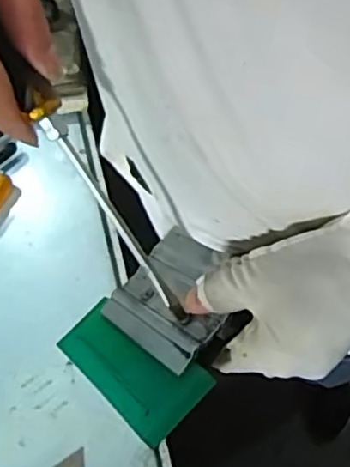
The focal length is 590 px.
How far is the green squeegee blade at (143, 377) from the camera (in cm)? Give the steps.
Opposite edges: (84, 315), (185, 416)
Actual span ≈ 9.2 cm
Apparent span = √((185 − 84)² + (416 − 315)²) = 143 px
Distance = focal length × actual span ÷ apparent span = 590 × 9.2 ÷ 143 = 38.0 cm
